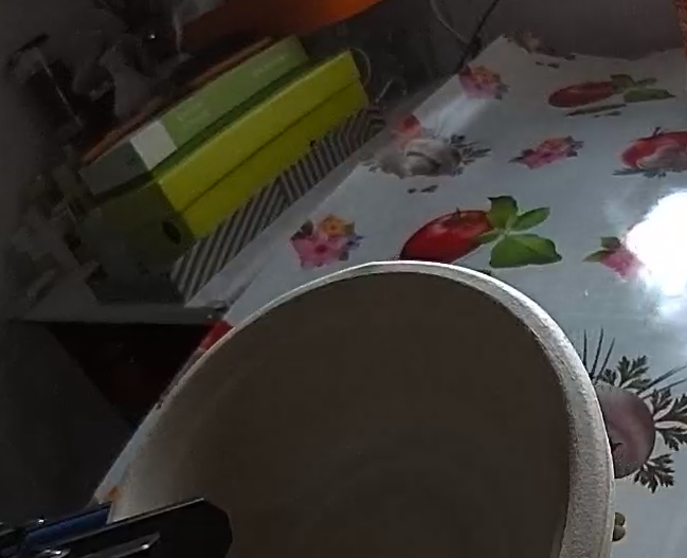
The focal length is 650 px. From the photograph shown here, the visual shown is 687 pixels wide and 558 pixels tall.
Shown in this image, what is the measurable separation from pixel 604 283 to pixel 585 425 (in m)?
0.228

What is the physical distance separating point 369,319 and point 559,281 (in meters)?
0.195

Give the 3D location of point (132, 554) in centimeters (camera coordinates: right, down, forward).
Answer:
(-5.2, 6.0, 13.8)

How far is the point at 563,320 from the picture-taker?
30.7cm

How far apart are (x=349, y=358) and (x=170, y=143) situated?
49.9cm

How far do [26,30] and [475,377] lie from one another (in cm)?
119.6

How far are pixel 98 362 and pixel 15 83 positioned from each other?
1.792 ft

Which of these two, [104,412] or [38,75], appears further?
[104,412]

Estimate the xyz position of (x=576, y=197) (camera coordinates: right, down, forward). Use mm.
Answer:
(146, -57, 402)

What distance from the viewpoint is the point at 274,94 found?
673 millimetres

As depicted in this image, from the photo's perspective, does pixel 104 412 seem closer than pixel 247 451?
No

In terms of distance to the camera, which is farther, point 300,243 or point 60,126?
point 60,126

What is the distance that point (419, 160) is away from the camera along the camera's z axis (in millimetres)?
557

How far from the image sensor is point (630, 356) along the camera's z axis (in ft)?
0.865

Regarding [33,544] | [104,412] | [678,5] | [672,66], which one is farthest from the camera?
[104,412]

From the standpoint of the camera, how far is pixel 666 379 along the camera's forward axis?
0.243 metres

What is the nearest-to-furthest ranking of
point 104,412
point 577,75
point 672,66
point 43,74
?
point 672,66 < point 577,75 < point 43,74 < point 104,412

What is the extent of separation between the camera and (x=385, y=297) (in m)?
0.168

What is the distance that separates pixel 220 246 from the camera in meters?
0.615

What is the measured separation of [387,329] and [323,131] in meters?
0.556

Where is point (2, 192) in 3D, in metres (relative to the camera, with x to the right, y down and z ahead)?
(-0.618, -0.187, 1.060)

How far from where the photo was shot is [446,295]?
6.09 inches

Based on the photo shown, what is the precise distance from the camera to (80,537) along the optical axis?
14.3 cm
